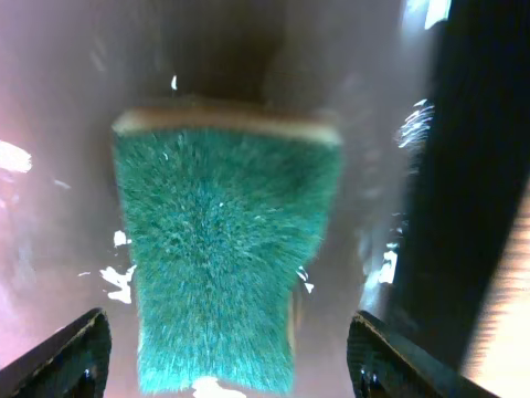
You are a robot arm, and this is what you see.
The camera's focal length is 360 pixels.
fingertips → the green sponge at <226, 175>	4 cm.
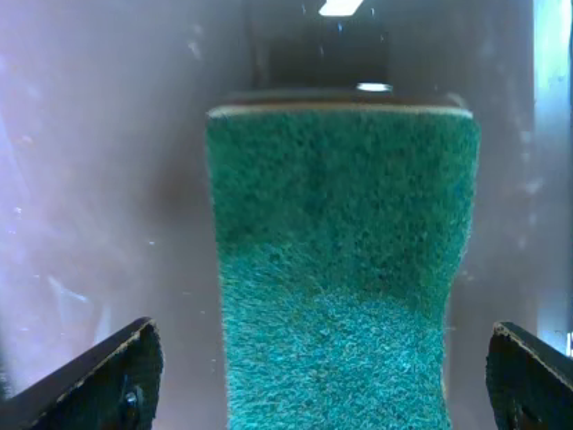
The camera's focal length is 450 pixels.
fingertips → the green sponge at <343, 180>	4 cm.
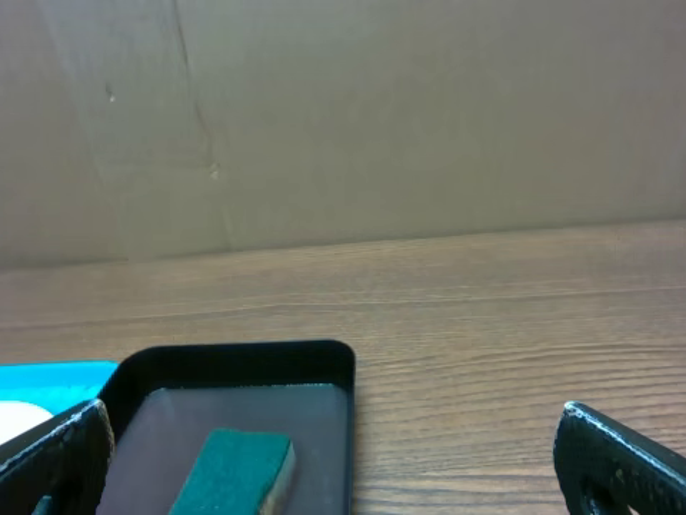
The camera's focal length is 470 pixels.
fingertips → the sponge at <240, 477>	21 cm.
